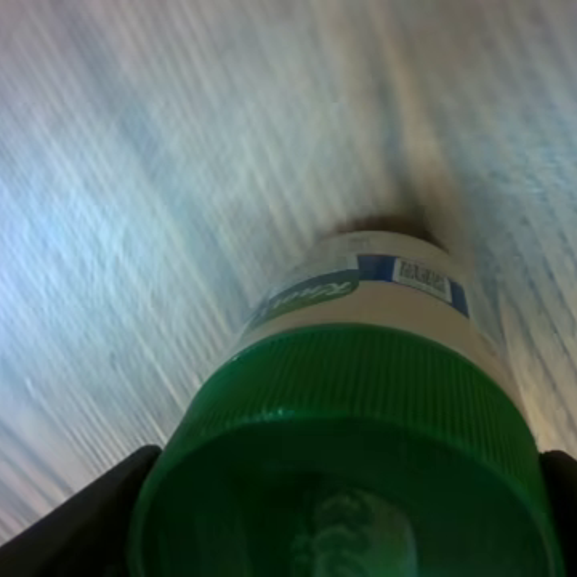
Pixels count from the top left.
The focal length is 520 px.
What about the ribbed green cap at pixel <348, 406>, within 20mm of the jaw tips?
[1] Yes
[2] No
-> [2]
